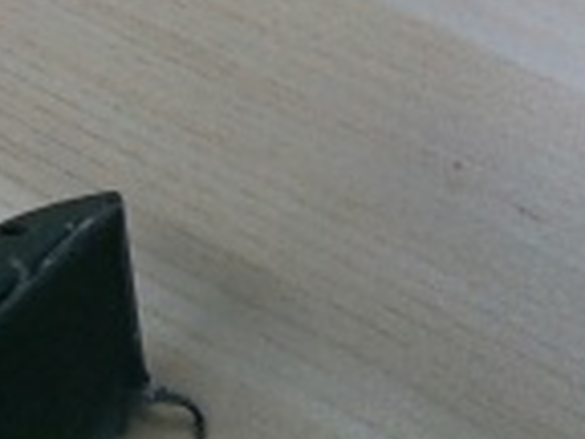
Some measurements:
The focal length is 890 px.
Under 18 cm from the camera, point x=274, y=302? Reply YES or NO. YES
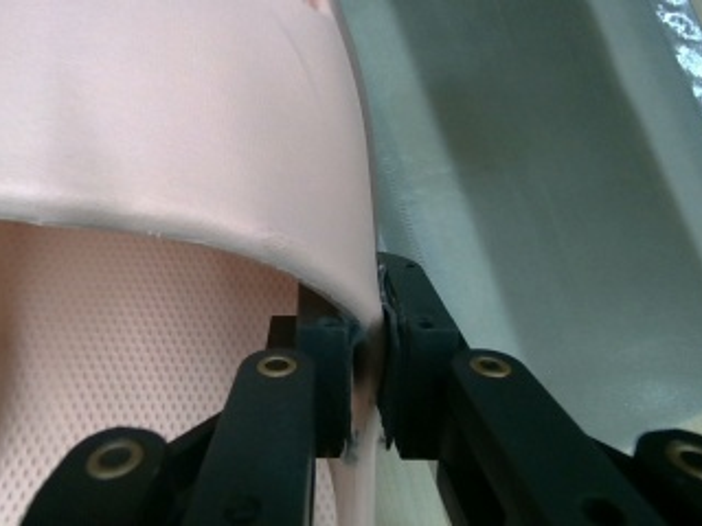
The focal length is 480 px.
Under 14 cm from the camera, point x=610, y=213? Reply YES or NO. NO
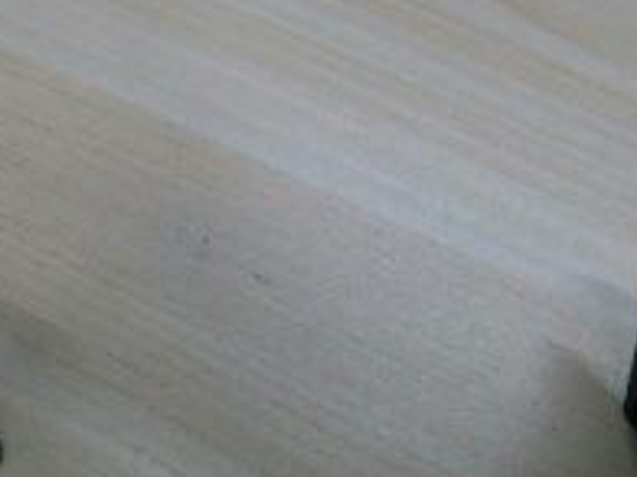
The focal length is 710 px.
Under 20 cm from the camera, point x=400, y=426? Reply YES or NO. YES
